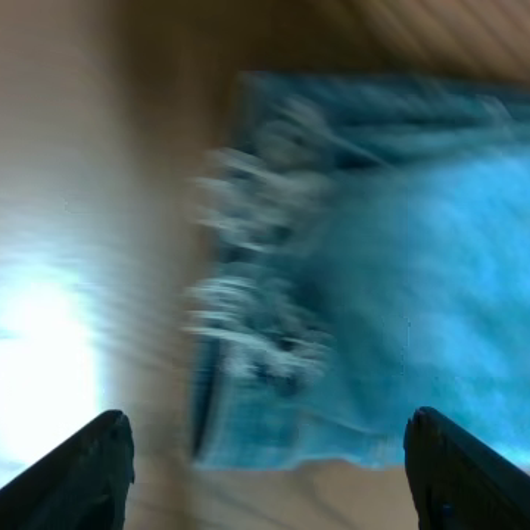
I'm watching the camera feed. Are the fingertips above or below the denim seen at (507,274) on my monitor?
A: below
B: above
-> A
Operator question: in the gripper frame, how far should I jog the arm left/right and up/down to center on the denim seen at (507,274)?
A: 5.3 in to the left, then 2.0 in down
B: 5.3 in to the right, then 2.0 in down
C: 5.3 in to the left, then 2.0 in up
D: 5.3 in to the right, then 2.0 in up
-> B
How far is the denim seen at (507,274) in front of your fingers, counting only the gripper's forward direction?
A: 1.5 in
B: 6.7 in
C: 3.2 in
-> B
